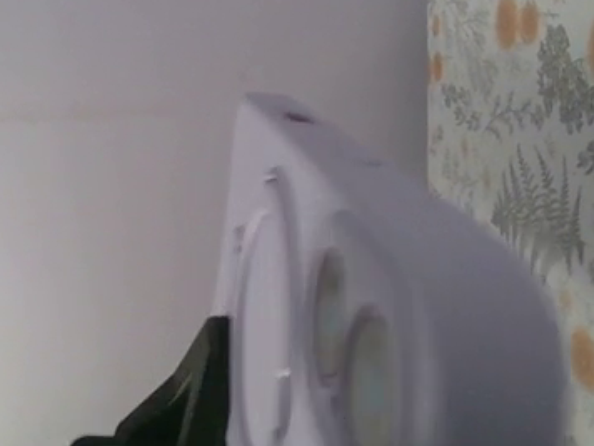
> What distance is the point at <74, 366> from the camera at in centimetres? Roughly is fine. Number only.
87
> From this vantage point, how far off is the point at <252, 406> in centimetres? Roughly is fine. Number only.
13
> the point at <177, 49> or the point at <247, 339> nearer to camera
point at <247, 339>
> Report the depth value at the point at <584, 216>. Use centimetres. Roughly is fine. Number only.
45
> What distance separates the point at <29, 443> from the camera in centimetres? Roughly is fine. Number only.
89
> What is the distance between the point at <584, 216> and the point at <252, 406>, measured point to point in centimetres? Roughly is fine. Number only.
37
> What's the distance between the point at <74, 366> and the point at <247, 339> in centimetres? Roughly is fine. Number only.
79
